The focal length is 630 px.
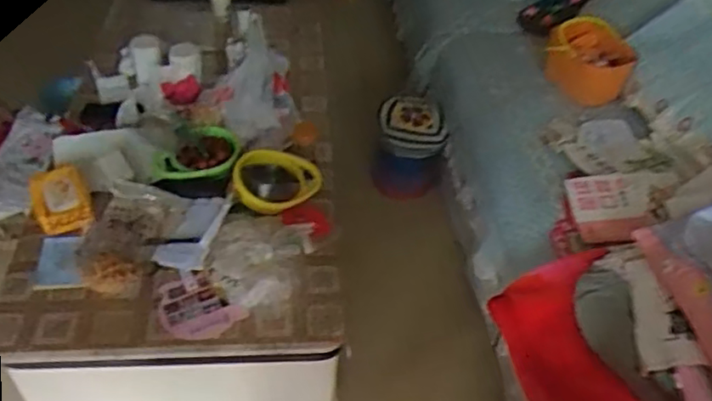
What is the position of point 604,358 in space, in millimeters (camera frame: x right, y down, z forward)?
(458, 291, 1162)

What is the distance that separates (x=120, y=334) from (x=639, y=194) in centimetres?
121.4

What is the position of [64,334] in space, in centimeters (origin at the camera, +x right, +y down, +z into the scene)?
(-56.0, 25.8, 121.3)

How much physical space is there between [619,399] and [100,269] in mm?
1003

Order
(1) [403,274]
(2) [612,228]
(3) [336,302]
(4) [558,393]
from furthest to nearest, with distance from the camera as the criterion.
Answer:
1. (1) [403,274]
2. (2) [612,228]
3. (3) [336,302]
4. (4) [558,393]

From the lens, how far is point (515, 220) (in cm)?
163.3

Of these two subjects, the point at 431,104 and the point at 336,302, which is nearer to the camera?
the point at 336,302

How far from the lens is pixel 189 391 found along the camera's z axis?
131.9 cm

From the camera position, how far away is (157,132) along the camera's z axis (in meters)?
1.552

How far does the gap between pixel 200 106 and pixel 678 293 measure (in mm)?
1212

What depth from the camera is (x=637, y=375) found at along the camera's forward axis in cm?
112.3

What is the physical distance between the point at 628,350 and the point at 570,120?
32.55 inches

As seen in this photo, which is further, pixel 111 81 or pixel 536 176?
pixel 111 81

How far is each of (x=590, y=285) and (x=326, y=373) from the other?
57.1 centimetres

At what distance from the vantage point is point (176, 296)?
4.228 ft

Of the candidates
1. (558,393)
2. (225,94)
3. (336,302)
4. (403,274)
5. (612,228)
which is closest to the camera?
(558,393)

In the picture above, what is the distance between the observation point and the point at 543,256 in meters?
1.526

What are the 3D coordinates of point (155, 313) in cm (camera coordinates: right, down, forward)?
(-39.5, 22.1, 123.8)

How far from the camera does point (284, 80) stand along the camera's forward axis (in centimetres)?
173.6

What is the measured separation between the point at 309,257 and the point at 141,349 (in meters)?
0.395

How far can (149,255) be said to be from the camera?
133.6 centimetres

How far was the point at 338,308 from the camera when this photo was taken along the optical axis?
52.24 inches

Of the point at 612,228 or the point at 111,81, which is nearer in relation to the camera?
the point at 612,228
